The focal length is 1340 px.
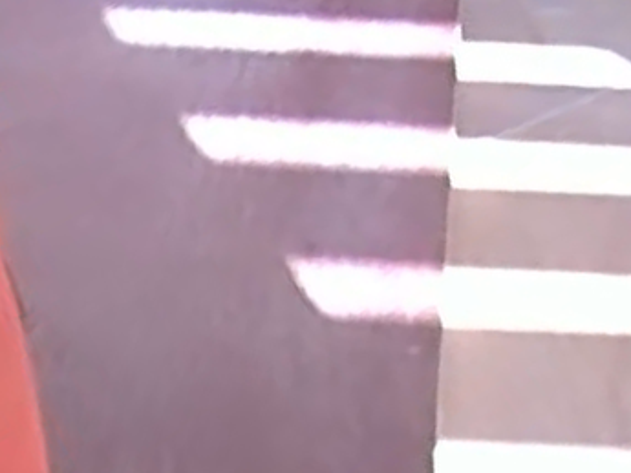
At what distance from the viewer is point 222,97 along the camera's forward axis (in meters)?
0.75

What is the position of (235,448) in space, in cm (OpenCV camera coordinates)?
(-3.2, 8.3, 53.4)

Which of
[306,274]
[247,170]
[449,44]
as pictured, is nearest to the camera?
[306,274]

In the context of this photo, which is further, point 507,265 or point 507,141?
point 507,141

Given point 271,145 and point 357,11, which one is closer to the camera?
point 271,145

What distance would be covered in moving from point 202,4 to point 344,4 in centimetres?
8.9

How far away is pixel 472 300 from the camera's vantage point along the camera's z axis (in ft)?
2.12

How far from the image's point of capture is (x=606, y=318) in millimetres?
647

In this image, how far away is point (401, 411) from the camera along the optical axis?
54.9cm

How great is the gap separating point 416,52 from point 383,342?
0.27 metres

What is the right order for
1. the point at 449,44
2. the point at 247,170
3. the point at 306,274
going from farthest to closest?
the point at 449,44, the point at 247,170, the point at 306,274

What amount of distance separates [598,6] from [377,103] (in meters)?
0.28

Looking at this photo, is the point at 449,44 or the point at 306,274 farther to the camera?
the point at 449,44

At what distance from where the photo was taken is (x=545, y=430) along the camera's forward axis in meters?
0.58

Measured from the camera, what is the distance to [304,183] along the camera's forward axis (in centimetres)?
68.0

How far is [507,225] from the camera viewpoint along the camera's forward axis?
69.8 cm

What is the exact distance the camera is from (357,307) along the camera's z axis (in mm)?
604

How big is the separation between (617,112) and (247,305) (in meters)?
0.31

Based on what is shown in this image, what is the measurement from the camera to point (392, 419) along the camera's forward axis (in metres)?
0.55

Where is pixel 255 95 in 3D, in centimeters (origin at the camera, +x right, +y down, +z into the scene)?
(-3.3, -7.9, 74.8)

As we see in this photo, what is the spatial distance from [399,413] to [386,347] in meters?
0.04

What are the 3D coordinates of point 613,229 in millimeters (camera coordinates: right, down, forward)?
(157, -4, 705)

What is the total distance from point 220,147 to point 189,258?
0.323 ft
